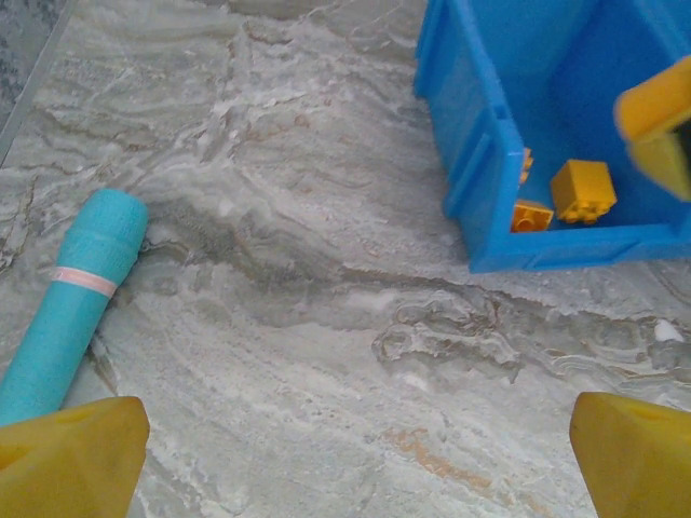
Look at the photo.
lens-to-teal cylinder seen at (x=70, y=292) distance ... 0.256m
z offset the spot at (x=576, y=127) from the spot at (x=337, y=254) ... 0.055m
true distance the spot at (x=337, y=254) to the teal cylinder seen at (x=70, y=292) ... 0.177m
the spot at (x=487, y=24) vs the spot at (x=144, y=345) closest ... The spot at (x=144, y=345)
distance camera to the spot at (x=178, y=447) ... 0.258m
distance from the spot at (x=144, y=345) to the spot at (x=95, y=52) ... 0.298m
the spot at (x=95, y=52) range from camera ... 0.397m
